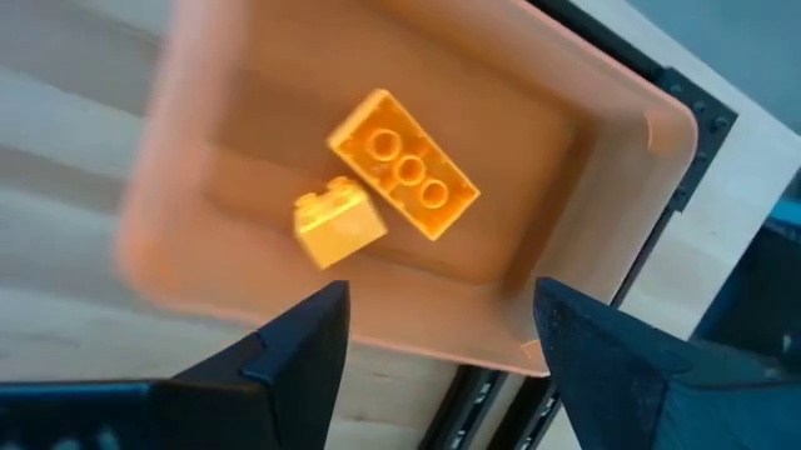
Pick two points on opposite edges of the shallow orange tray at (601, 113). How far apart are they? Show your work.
True size ≈ 22.3 cm
Edges: (148, 117), (657, 212)
Apparent size = √((657 - 148)² + (212 - 117)²) = 518 px
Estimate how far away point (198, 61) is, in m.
0.167
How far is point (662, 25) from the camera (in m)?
0.223
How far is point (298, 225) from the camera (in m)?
0.174
